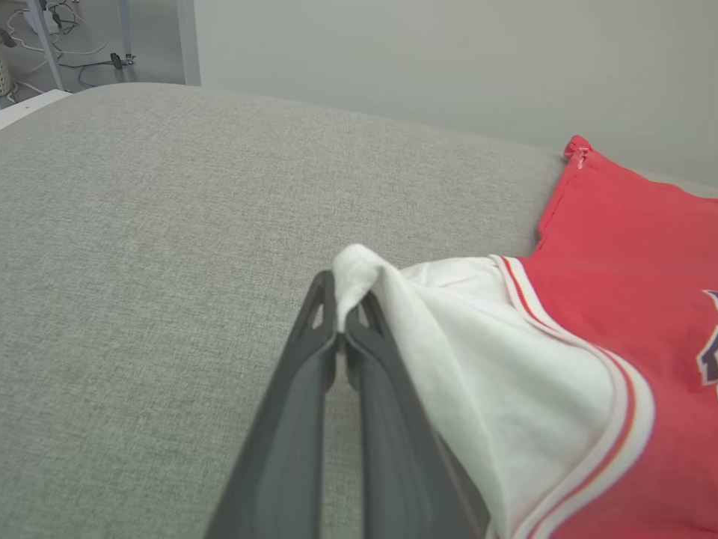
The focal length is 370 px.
Operator: closer to camera: pixel (23, 198) or pixel (598, 117)?
Robot: Pixel (23, 198)
Operator: Can you tell how far pixel (232, 414) is from the camera?
Robot: 0.144 meters
Operator: Of pixel (680, 31) and pixel (594, 252), which is a longer way from the camera?
Robot: Pixel (680, 31)
Operator: Say the depth of pixel (440, 105).
Robot: 0.596 meters
